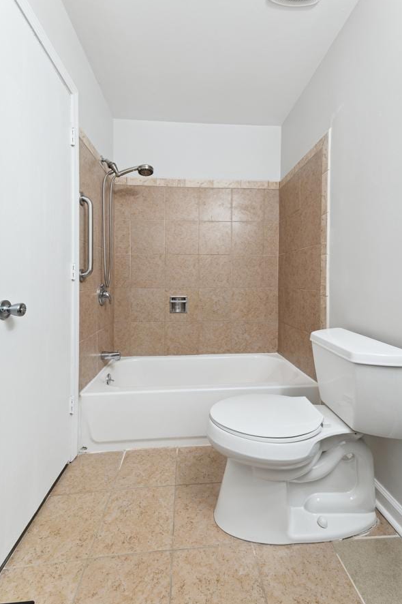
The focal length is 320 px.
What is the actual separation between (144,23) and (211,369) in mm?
2271

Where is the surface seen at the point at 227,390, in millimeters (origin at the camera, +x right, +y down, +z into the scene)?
(157, 533, 1934)

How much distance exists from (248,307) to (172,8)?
1980mm

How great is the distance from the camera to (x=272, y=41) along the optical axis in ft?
5.88

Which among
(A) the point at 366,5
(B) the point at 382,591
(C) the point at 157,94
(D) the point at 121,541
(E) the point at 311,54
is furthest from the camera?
(C) the point at 157,94

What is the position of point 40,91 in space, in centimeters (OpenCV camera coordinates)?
(-65, -85, 131)

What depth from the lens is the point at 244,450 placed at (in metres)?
1.15

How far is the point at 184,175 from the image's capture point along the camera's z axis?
2.70 meters

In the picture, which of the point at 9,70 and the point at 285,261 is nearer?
the point at 9,70

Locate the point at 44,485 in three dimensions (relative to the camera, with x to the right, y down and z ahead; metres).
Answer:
(-0.69, 0.81, 1.42)

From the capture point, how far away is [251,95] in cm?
231

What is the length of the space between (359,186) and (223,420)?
1250mm

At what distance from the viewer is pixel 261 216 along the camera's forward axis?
276cm

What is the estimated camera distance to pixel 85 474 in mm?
1648

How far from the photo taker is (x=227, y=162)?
272 cm

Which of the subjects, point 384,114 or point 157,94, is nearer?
point 384,114

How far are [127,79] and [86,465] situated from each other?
2.38 metres

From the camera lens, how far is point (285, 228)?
8.53ft

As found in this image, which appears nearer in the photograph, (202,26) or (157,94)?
(202,26)

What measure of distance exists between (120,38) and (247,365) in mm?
2343

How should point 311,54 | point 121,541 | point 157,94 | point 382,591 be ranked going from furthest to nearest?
point 157,94 > point 311,54 > point 121,541 > point 382,591

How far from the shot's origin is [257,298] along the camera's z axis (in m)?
2.78

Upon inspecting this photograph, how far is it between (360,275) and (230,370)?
56.5 inches
